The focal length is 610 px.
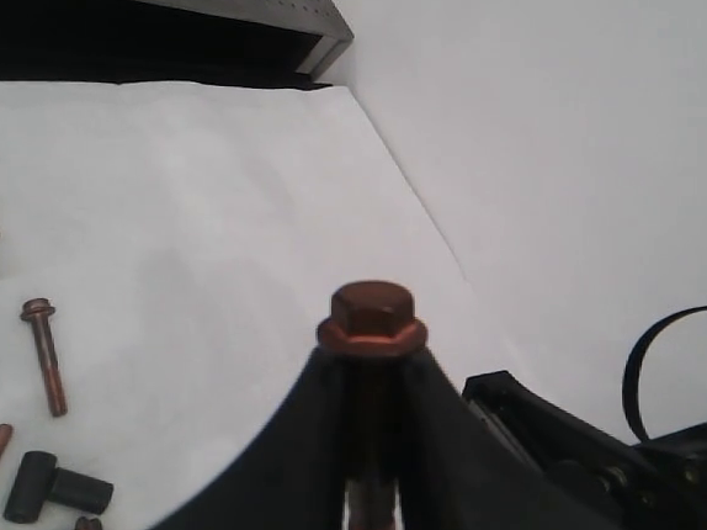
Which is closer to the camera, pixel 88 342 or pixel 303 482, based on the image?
pixel 303 482

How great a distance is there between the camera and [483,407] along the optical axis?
22.1cm

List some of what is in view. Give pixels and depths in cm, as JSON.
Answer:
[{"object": "hex-head bolt", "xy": [373, 319], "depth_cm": 10.4}]

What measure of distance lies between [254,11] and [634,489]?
0.606 meters

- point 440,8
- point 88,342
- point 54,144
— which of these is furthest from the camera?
point 440,8

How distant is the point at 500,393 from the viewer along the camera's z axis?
21.9 centimetres

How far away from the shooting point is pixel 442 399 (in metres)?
0.094

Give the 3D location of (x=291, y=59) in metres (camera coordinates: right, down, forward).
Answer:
(-0.077, -0.254, 0.741)

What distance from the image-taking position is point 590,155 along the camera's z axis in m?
0.648

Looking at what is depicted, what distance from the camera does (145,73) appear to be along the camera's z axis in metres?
0.568

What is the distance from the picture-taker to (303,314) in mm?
547

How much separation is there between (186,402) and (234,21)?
393 mm

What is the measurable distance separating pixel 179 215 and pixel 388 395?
433 millimetres

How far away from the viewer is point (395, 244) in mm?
701

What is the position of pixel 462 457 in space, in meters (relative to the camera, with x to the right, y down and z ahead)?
(0.014, 0.024, 0.079)

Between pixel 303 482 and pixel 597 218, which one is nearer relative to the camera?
pixel 303 482

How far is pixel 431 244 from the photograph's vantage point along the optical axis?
75.6cm

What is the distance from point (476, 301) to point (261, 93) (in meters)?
0.359
